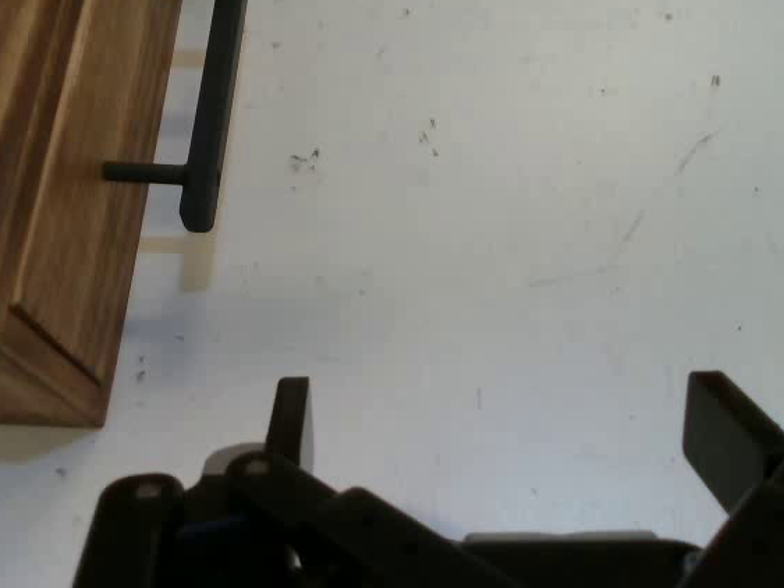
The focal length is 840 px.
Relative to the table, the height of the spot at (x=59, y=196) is 11.0 centimetres.
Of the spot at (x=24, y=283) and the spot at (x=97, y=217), the spot at (x=24, y=283) is higher.
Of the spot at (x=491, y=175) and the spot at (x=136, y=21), the spot at (x=136, y=21) is higher.
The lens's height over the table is 40.9 centimetres.
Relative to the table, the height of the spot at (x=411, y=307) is 0.0 centimetres.
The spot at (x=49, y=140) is 12.6 centimetres above the table.
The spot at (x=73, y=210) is 9.3 centimetres above the table.
